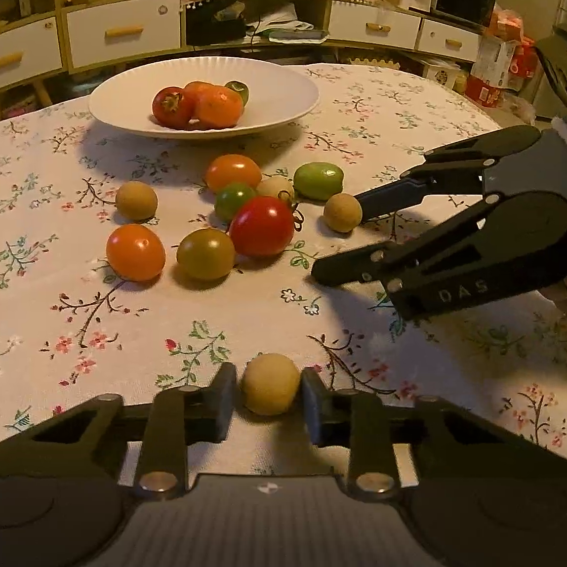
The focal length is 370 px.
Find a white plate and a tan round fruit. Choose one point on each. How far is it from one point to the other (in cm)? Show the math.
White plate: pixel (294, 96), depth ≈ 31.7 cm
Tan round fruit: pixel (270, 383), depth ≈ 14.2 cm
Gap in the image plane ≈ 22.3 cm
Depth gap = 31.7 − 14.2 = 17.5 cm
Straight-line distance = √(gap in the image plane² + depth gap²) = √(22.3² + 17.5²) = 28.3 cm
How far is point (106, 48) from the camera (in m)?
0.890
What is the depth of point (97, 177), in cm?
26.3
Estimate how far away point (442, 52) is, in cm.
133.4
